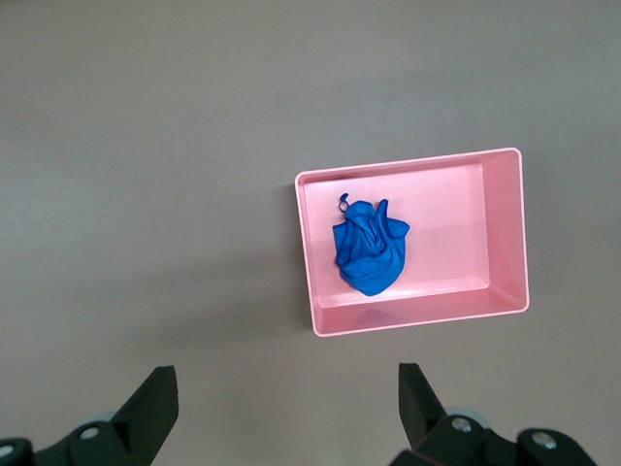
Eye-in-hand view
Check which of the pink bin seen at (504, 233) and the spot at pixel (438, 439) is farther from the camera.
The pink bin seen at (504, 233).
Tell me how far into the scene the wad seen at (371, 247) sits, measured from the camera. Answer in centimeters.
60.0 cm.
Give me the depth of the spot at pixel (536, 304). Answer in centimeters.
65.2 cm.
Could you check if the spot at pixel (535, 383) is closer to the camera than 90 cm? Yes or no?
Yes.
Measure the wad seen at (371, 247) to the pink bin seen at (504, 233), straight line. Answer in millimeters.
212 mm.
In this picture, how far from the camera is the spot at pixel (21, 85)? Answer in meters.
0.599 m.
